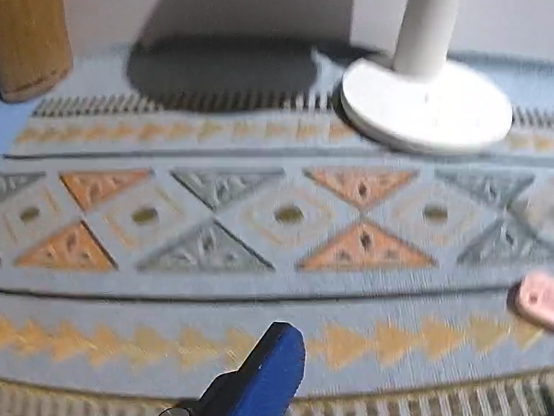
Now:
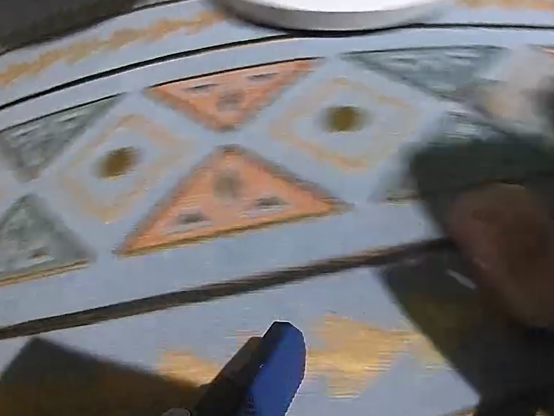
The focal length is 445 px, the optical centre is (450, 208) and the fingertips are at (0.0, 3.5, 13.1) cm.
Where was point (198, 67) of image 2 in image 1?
[335, 164]
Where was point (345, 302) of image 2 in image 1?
[437, 314]
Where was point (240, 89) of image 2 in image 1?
[367, 184]
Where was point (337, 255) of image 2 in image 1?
[433, 289]
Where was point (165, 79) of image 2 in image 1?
[313, 167]
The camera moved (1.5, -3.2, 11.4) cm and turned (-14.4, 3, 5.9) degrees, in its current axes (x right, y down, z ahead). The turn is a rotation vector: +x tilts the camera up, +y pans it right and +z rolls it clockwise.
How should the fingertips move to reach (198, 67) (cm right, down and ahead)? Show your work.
In image 1: (335, 164)
Lens distortion: too large to triangulate
Estimated depth ≈ 17.9 cm
Right of the camera ≈ -12.0 cm
Down from the camera ≈ -6.7 cm
From the fingertips = (right, down, depth) - fingertips = (-12.0, -6.7, 17.9) - (0.0, 3.5, 13.1) = (-12.0, -10.2, 4.8) cm
Between the fingers? no
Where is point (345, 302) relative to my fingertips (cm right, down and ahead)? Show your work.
In image 1: (437, 314)
Lens distortion: small
Corrected for the turn = (437, 314) rotated by (14.4, -3, -5.9) degrees = (419, 202)
Parallax in y = 202 - 302 = -100 px
Pixels from centre = 202 - 208 = -6 px
Depth = (focal length × move down - pixels from centre × move ahead) / parallax = (445 × (-3.2) - (-6) × 11.4) / (-100) = (-1424 - (-68.4)) / (-100) = -1355.6 / (-100) = 13.6 cm
Right of the camera ≈ -3.3 cm
Down from the camera ≈ 3.0 cm
From the fingertips = (right, down, depth) - fingertips = (-3.3, 3.0, 13.6) - (0.0, 3.5, 13.1) = (-3.3, -0.5, 0.5) cm
Between the fingers? maybe
